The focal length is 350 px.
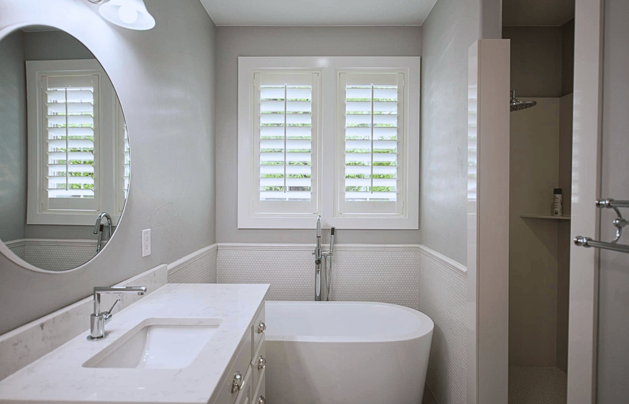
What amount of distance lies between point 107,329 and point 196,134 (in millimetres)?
1508

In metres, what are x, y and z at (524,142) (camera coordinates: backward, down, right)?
(-2.71, -0.45, 1.61)

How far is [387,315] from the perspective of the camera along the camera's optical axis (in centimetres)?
255

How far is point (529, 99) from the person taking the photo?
2.71m

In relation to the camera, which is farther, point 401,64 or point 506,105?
point 401,64

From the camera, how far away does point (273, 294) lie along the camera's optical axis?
2895mm

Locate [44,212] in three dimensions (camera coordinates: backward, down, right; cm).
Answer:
(-110, 3, -84)

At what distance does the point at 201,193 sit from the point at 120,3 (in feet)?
4.56

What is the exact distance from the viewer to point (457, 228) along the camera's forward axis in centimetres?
206

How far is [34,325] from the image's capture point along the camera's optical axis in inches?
39.5

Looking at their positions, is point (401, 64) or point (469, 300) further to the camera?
point (401, 64)

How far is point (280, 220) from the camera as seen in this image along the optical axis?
9.46 feet

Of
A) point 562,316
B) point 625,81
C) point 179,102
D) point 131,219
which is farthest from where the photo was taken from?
point 562,316

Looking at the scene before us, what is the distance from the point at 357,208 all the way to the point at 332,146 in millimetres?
541

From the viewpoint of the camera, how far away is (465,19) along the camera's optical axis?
76.5 inches

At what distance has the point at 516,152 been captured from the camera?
2715 millimetres

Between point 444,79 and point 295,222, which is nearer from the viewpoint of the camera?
point 444,79

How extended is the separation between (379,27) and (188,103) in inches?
64.6

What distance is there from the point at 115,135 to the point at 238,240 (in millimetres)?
1612

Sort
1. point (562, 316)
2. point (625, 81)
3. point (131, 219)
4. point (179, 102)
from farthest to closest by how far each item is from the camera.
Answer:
point (562, 316) → point (179, 102) → point (131, 219) → point (625, 81)

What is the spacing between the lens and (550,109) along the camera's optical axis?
270 centimetres

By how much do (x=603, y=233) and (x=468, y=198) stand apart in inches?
29.9

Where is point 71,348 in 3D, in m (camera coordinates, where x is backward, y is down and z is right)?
(-1.05, 0.44, -0.72)
